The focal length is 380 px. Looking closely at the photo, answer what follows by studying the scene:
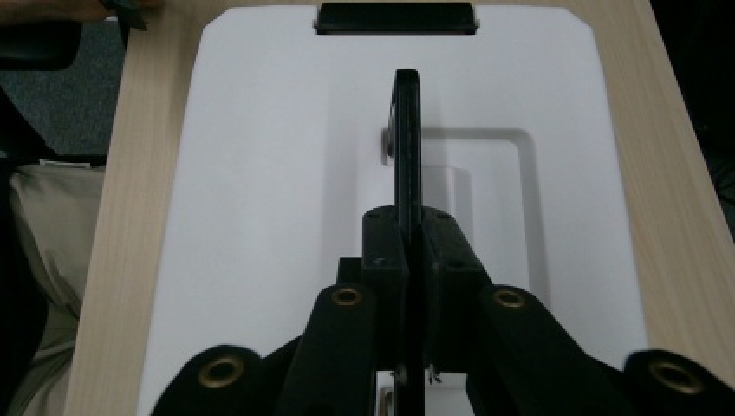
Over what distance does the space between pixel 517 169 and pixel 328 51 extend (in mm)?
92

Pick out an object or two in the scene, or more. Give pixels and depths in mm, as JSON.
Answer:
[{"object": "handle", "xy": [408, 130], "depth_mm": 102}]

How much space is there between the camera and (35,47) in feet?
1.160

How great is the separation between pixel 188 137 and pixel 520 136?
129mm

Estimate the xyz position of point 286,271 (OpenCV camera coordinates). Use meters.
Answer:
(-0.025, 0.020, 0.121)

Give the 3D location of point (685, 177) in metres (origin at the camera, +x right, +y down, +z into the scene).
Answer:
(0.337, -0.033, 0.394)

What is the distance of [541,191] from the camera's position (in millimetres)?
135

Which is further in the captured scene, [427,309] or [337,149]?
[337,149]

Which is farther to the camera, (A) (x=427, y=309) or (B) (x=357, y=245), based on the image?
(B) (x=357, y=245)

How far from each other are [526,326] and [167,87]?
0.403m

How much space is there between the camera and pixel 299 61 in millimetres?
159

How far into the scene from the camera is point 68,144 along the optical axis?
3.356 feet

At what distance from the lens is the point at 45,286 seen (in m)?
0.385

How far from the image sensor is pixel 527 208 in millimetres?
136

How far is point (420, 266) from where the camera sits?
0.089 meters

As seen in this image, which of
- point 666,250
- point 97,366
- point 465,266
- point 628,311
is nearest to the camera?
point 465,266

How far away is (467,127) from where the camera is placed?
0.474 ft

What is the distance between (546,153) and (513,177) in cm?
1.5
